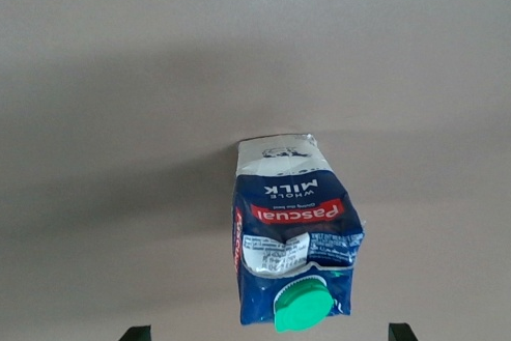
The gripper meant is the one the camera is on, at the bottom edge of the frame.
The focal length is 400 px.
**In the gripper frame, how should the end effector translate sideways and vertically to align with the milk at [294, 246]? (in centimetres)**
The in-plane displacement from the gripper axis to the milk at [294, 246] amounts to 1.0 cm to the right and 2.4 cm up.

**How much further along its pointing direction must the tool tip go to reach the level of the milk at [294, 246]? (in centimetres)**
The approach depth from the fingertips to the milk at [294, 246] is about 4.3 cm.

